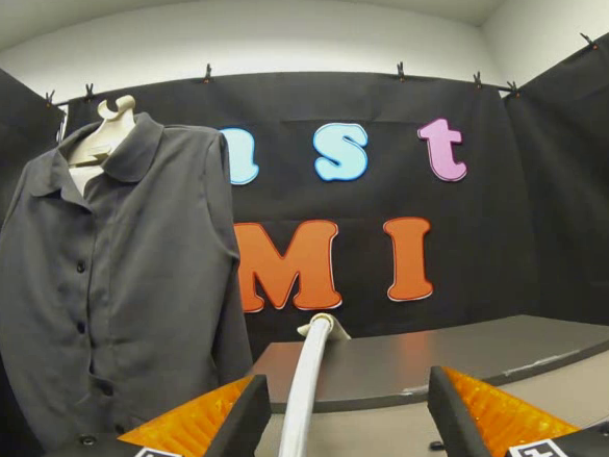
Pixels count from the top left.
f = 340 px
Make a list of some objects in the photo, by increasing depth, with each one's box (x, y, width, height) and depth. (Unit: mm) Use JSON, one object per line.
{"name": "beige clothes hanger", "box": [69, 95, 66, 72], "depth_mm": 465}
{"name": "orange letter", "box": [234, 220, 107, 93], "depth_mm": 1105}
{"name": "light blue letter", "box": [221, 128, 38, 57], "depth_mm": 1111}
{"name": "orange letter", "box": [383, 218, 50, 84], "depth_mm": 1174}
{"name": "light blue letter", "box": [313, 123, 54, 58], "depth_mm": 1182}
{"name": "pink letter", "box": [417, 119, 50, 62], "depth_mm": 1254}

